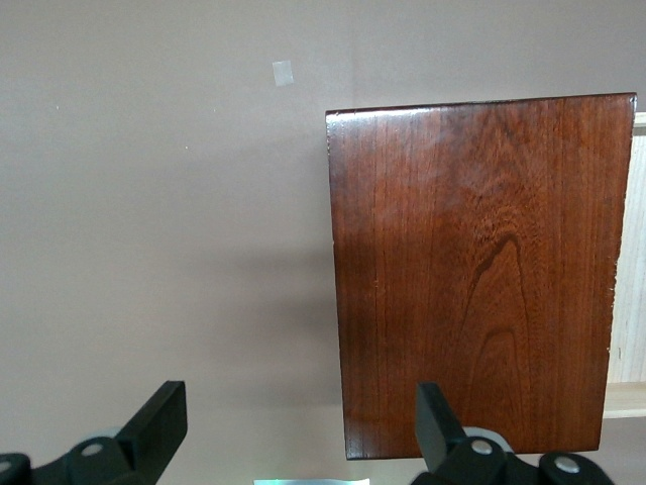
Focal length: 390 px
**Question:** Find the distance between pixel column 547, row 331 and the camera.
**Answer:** about 36.4 cm

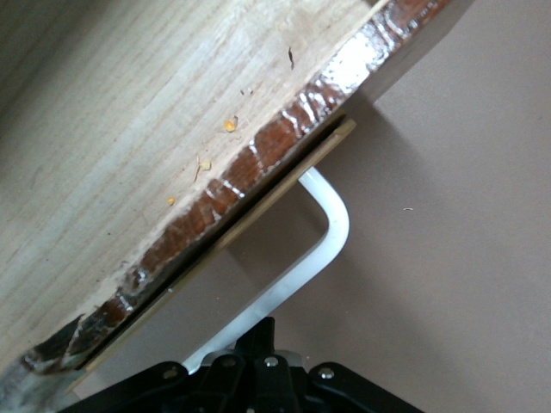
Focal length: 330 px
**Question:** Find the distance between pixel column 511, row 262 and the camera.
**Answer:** about 24.4 cm

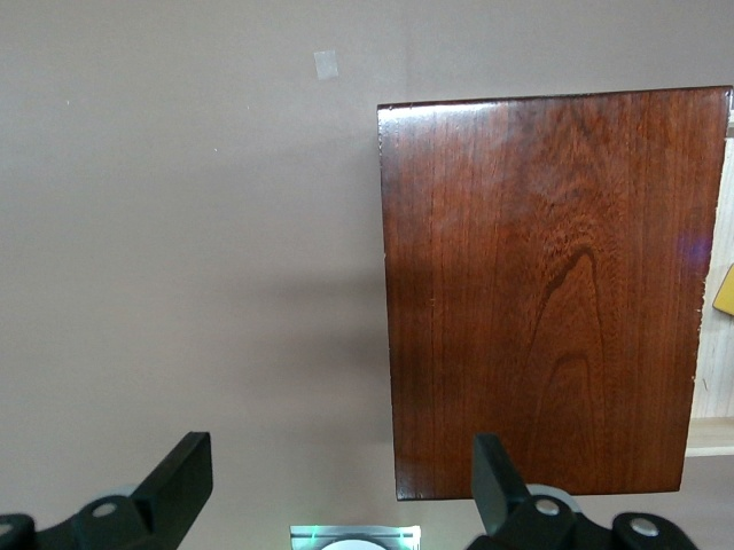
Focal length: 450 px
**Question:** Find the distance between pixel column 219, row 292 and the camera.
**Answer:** about 57.9 cm

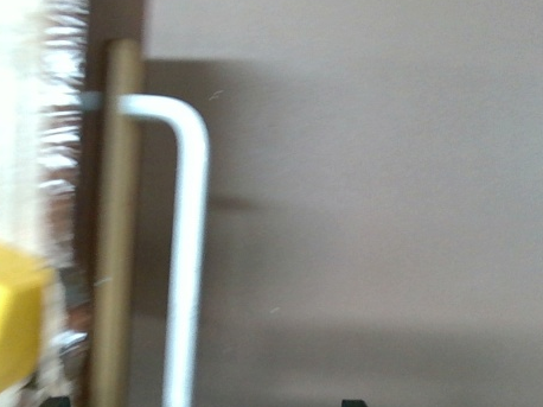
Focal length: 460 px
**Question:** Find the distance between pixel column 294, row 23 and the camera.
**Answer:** about 31.2 cm

